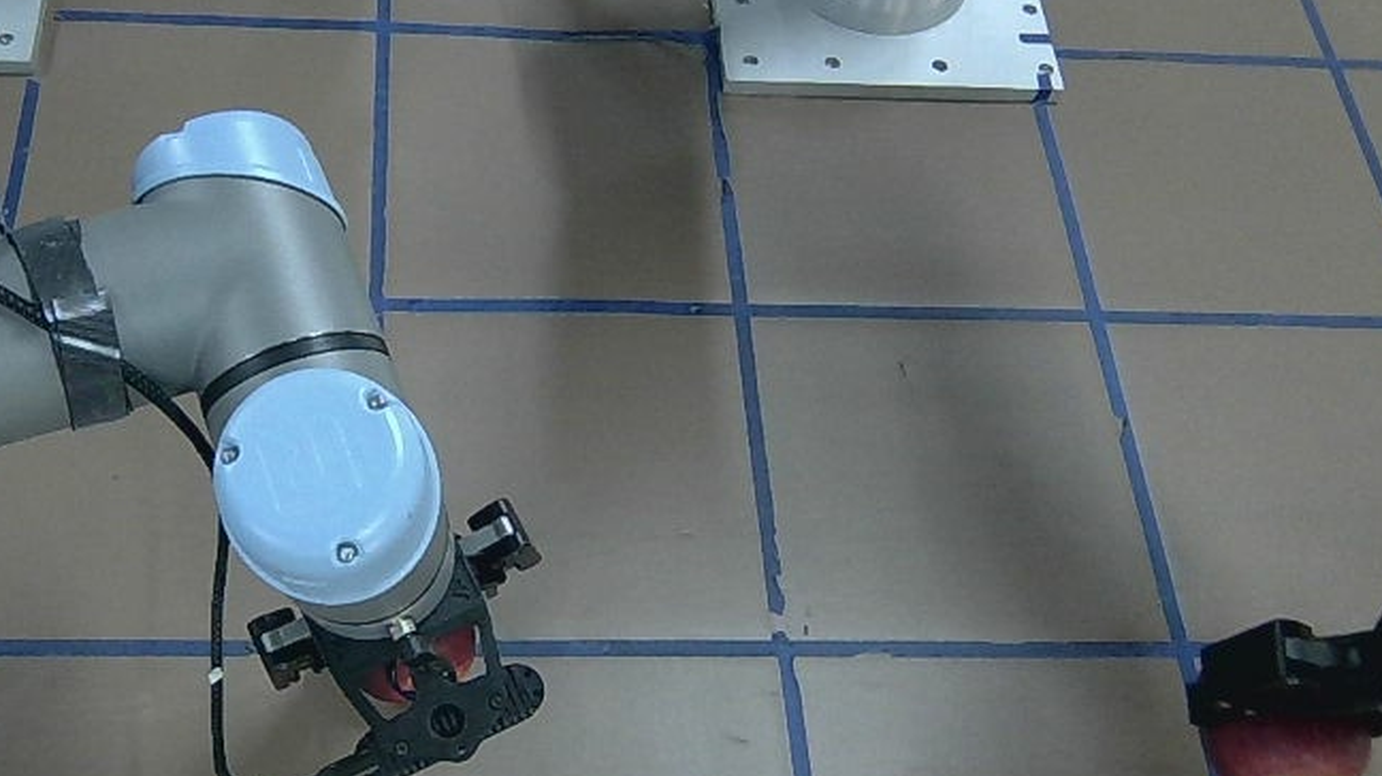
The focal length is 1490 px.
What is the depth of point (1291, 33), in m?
1.136
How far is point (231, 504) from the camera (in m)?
0.506
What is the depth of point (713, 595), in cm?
87.6
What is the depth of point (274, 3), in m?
1.099
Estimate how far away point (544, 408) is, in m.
0.938
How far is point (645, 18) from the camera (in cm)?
110.3
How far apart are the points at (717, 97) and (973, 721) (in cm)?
47.9
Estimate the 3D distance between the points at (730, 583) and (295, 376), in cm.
43.5
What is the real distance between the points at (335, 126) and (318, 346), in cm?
52.8
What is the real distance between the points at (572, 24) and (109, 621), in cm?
55.4
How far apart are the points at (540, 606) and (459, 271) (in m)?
0.245
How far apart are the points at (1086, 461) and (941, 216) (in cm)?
20.2
